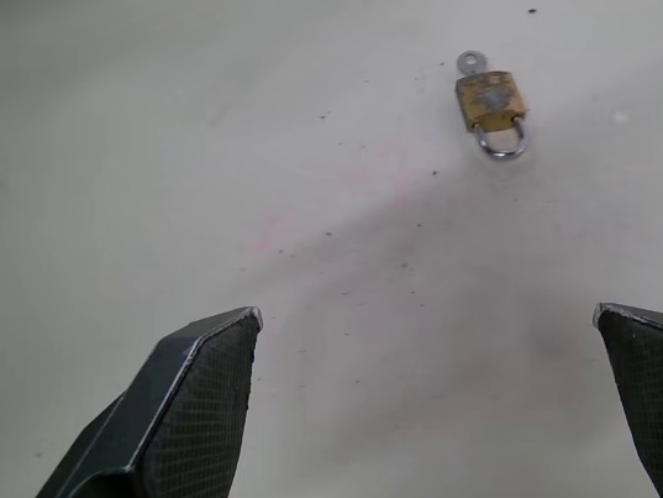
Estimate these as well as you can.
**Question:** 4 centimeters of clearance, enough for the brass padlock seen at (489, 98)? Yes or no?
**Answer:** Yes

